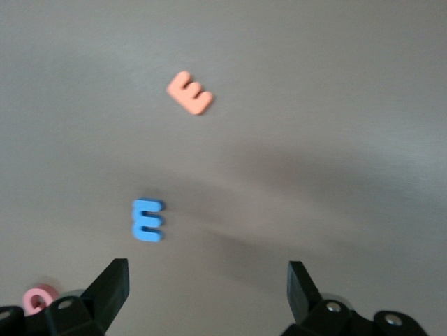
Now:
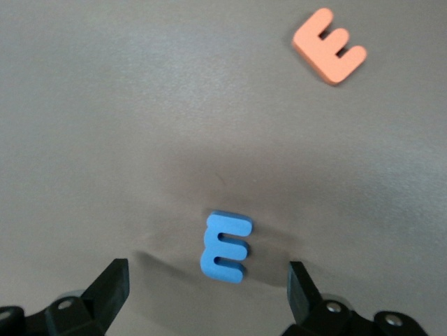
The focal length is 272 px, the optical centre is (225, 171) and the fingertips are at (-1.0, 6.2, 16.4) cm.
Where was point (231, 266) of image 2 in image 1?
[152, 231]
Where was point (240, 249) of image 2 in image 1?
[156, 220]
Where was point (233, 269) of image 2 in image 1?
[153, 233]
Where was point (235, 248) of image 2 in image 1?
[153, 219]
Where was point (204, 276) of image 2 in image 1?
[135, 238]
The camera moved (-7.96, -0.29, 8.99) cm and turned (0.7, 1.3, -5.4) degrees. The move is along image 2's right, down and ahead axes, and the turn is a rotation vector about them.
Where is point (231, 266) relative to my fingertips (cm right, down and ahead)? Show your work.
In image 1: (152, 231)
Lens distortion: small
Without the rotation = (152, 231) rotated by (-0.7, -1.3, 5.4) degrees = (140, 227)
Shift in x = 140 - 231 = -91 px
Pixels from centre = 140 - 225 = -85 px
Depth = (focal length * move right - pixels from centre * move ahead) / shift = (272 * (-7.96) - (-85) * 8.99) / (-91) = (-2165.12 - (-764.15)) / (-91) = -1400.97 / (-91) = 15.4 cm
Right of the camera = (x - centre x) * depth / focal length = (231 - 225) * 15.4 / 272 = 0.3 cm
Down from the camera = (y - centre y) * depth / focal length = (266 - 171) * 15.4 / 272 = 5.4 cm
From the fingertips = (right, down, depth) - fingertips = (0.3, 5.4, 15.4) - (-1.0, 6.2, 16.4) = (1.3, -0.8, -1.0) cm
Between the fingers? yes
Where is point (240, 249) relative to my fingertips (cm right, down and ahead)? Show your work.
In image 1: (156, 220)
Lens distortion: small
Without the rotation = (156, 220) rotated by (-0.7, -1.3, 5.4) degrees = (145, 217)
Shift in x = 145 - 240 = -95 px
Pixels from centre = 145 - 225 = -80 px
Depth = (focal length * move right - pixels from centre * move ahead) / shift = (272 * (-7.96) - (-80) * 8.99) / (-95) = (-2165.12 - (-719.2)) / (-95) = -1445.92 / (-95) = 15.2 cm
Right of the camera = (x - centre x) * depth / focal length = (240 - 225) * 15.2 / 272 = 0.8 cm
Down from the camera = (y - centre y) * depth / focal length = (249 - 171) * 15.2 / 272 = 4.4 cm
From the fingertips = (right, down, depth) - fingertips = (0.8, 4.4, 15.2) - (-1.0, 6.2, 16.4) = (1.8, -1.8, -1.2) cm
Between the fingers? no
